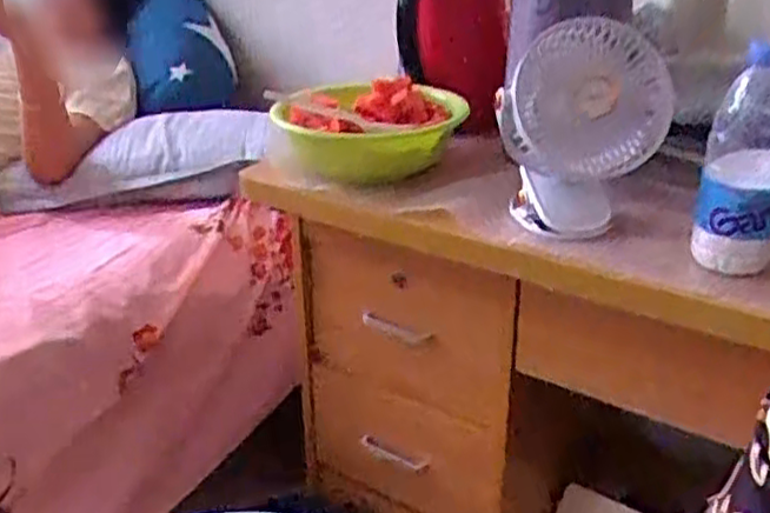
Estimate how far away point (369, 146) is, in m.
1.061
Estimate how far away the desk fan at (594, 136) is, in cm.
84.9
